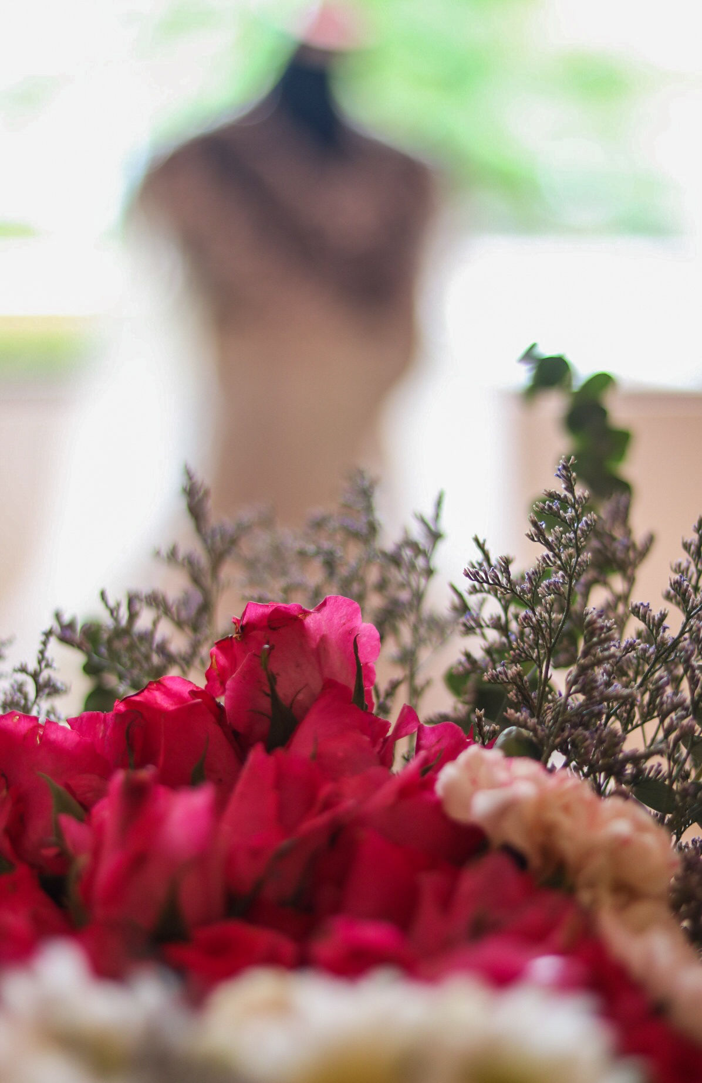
How long would the green leaf at (277, 709) be if I held it up to a ruler, in cm? Use a full sentence.
Measured end to end, the green leaf at (277, 709) is approximately 2.9 centimetres.

What is the distance between the red rose at (289, 664) and the cream colored flower at (564, 829), measured point to point, in cm? Use a full sentence.
The direct distance between the red rose at (289, 664) and the cream colored flower at (564, 829) works out to 9.6 centimetres.

Depth to the cream colored flower at (564, 829), please. Report lengths in cm. Use a full sentence.
From the viewpoint of this photo, the cream colored flower at (564, 829) is 35.9 centimetres away.

What would the red rose at (289, 664) measure tip to tip, in cm? Use a full sentence.
Judging from the image, the red rose at (289, 664) is about 4.9 centimetres long.

Need the closer of the green foliage at (583, 420) and the green leaf at (277, 709) to the camera. Use a full sentence.
Between the green foliage at (583, 420) and the green leaf at (277, 709), the one that comes first in depth is the green leaf.

